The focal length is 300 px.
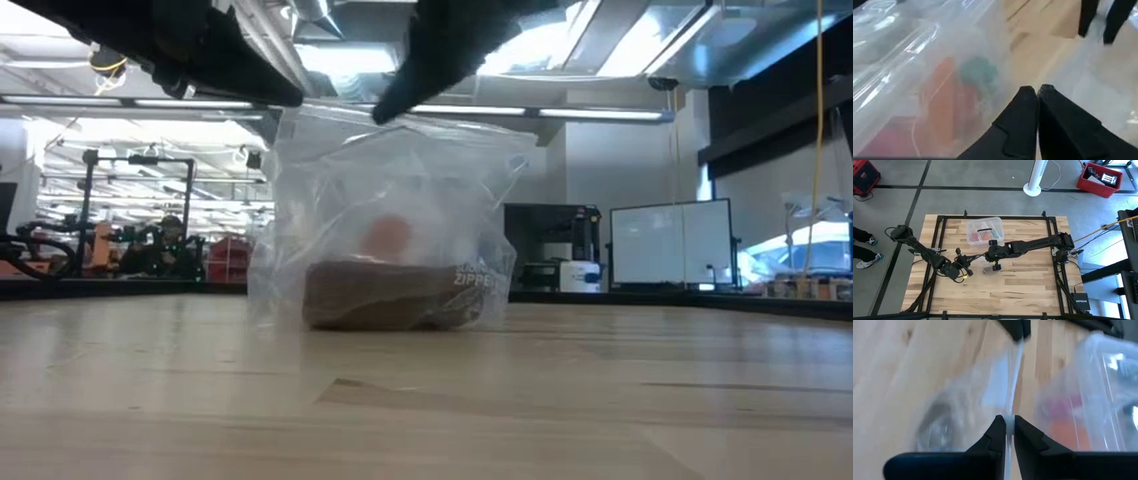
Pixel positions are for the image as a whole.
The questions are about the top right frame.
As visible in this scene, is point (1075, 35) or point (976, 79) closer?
point (976, 79)

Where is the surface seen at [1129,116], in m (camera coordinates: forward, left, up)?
(0.316, -0.141, -0.038)

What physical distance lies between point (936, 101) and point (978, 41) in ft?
0.260

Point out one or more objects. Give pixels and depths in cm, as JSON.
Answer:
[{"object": "dark handle", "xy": [854, 5], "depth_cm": 23.4}]

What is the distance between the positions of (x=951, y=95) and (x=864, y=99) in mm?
111

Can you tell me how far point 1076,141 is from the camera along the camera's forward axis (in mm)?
66

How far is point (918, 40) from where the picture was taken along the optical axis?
22.8cm

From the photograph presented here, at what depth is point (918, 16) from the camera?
27.1 centimetres

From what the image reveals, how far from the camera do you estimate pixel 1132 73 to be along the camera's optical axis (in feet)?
1.177

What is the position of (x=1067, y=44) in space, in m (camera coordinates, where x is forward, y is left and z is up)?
(0.431, -0.105, 0.052)

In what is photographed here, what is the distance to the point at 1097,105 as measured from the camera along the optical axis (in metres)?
0.335

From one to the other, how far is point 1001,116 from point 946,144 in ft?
0.733

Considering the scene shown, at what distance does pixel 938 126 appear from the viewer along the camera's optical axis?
0.898 ft

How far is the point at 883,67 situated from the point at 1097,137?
174 millimetres

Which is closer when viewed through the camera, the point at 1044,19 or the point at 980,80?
the point at 980,80

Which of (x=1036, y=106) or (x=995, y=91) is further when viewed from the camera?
(x=995, y=91)

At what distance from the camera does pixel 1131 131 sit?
30.1 cm

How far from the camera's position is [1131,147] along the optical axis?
6.4 centimetres
